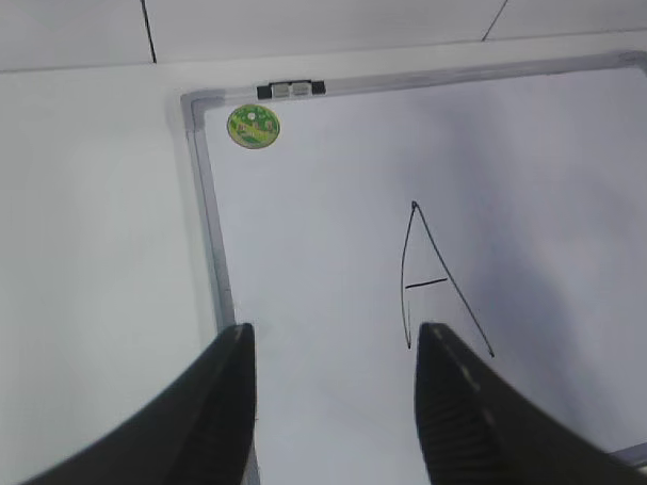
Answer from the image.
I need to know which is nearer the camera, the round green sticker near 254,125 or point 141,352. Return JSON. Answer: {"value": "point 141,352"}
Depth of the small black-and-white clip near 292,90 from the viewer? (in cm) Round it. Return JSON. Answer: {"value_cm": 58}
Checking: how far is point 273,42 from my camera right now? (in cm) Round it. Return JSON. Answer: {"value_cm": 57}
